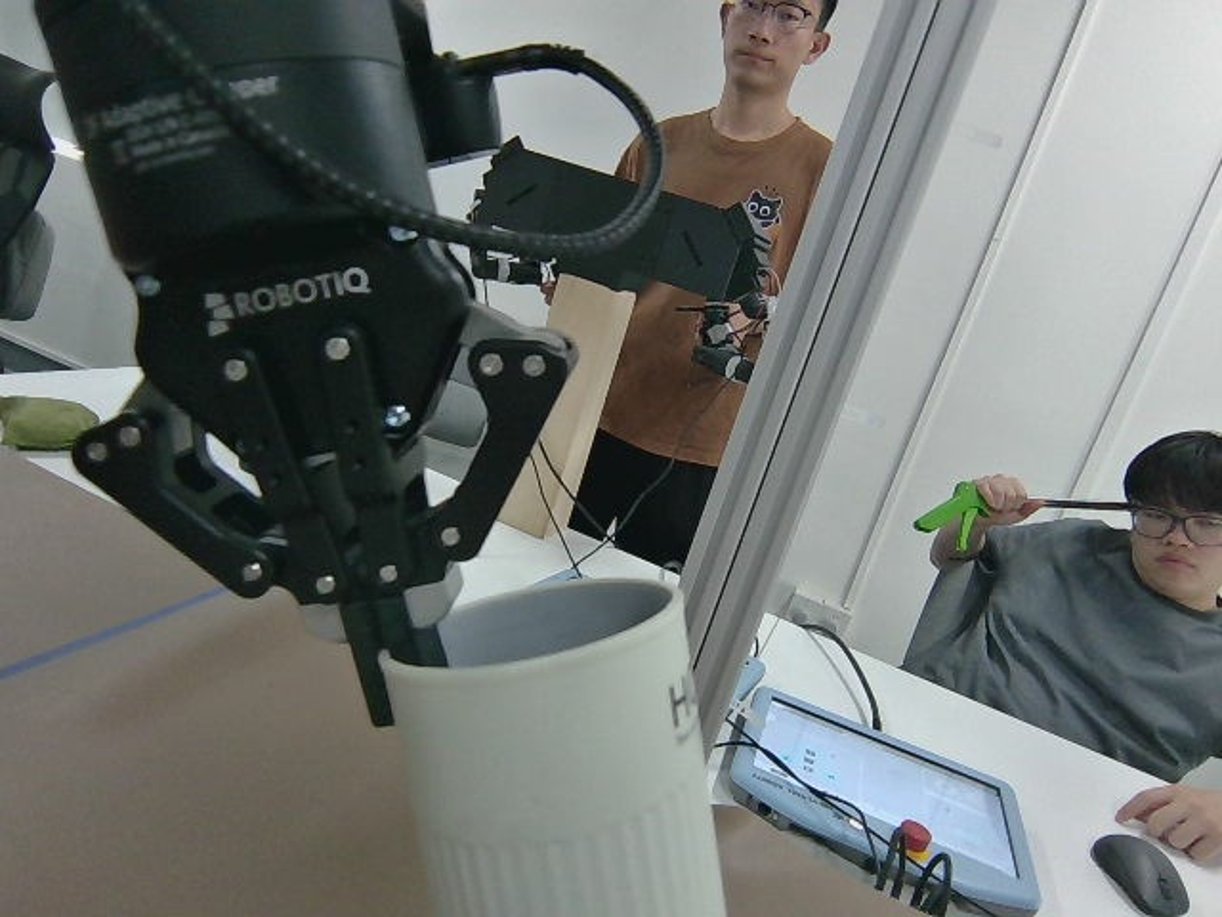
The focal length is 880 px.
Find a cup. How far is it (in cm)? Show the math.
Pixel: (558, 788)
Endpoints: (409, 781), (700, 740)
Size in the image = √((700 - 409)² + (781 - 740)²) = 294 px
True size ≈ 6.5 cm
Distance from the camera = focal length · true size / size in the image = 880 · 6.5 / 294 = 19.5 cm
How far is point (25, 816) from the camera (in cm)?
47.5
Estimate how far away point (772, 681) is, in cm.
113.0
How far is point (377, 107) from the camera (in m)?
0.172
